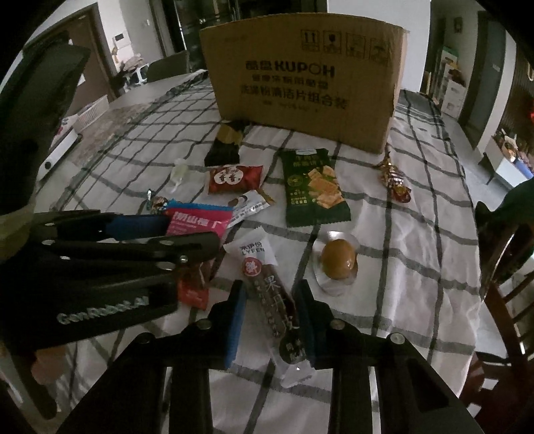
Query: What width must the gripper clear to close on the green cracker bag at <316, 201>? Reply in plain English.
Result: roughly 1.8 in
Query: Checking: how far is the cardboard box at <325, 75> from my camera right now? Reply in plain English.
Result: Looks like 6.0 in.
